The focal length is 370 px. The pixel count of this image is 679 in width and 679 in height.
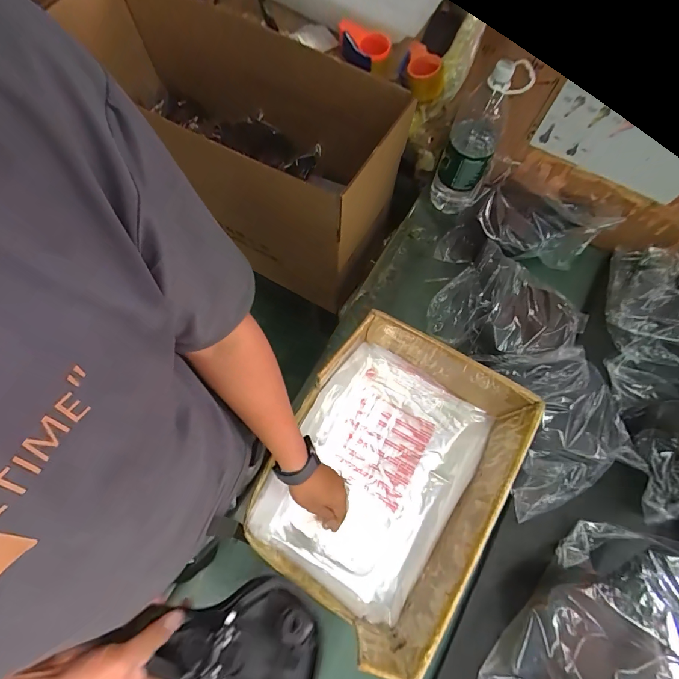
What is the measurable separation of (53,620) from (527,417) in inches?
21.89

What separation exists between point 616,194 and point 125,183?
0.820m

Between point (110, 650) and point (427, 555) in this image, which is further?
point (427, 555)

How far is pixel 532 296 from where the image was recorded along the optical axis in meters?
0.697

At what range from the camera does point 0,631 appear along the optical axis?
21.9 centimetres

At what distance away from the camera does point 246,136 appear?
0.972 m

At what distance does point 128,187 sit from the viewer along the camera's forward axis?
0.193 m

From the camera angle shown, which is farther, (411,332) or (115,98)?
(411,332)

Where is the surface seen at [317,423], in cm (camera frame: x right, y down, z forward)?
(-4.1, 15.7, 69.4)

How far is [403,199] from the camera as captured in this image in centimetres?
100.4

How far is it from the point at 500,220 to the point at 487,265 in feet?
0.334

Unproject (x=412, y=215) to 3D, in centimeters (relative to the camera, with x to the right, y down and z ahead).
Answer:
(16.7, -28.2, 85.0)

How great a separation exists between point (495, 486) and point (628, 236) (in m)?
0.602

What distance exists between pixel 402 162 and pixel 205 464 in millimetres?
777

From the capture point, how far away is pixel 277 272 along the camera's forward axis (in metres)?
1.020

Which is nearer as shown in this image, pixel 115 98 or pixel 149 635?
pixel 115 98

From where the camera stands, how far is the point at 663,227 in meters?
0.706

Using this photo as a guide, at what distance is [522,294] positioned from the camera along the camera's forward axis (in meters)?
0.684

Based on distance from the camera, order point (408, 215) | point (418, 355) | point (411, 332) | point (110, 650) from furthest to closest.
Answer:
point (408, 215) → point (418, 355) → point (411, 332) → point (110, 650)

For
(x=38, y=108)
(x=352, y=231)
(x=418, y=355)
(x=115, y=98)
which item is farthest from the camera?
(x=352, y=231)

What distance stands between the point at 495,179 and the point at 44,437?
817 millimetres

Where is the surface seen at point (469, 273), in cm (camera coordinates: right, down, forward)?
(26.3, -13.4, 75.4)

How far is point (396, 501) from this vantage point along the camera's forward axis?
25.50 inches
